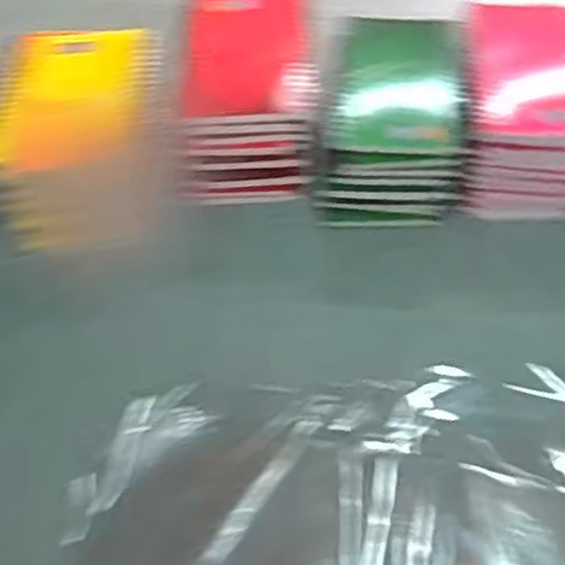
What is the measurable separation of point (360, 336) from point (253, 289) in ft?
0.289

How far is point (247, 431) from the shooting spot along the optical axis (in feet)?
1.810

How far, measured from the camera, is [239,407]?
21.91 inches

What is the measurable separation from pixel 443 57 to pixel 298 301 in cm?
21.7

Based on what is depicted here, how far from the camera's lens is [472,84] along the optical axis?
0.546m

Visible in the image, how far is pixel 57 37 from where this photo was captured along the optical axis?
0.621 meters

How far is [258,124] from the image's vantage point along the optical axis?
22.30 inches

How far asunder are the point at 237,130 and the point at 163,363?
17.4 centimetres

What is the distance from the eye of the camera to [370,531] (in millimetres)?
531

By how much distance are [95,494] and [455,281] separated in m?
0.285

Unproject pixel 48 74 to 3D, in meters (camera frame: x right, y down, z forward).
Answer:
(-0.178, -0.161, 0.602)

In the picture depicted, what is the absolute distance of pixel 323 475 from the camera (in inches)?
21.24

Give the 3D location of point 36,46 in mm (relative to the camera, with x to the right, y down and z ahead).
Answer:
(-193, -187, 617)

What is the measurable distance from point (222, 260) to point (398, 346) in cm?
14.7

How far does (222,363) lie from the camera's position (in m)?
0.594

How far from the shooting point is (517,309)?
0.583 m

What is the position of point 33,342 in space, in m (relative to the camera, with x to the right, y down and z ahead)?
(-0.170, 0.037, 0.586)
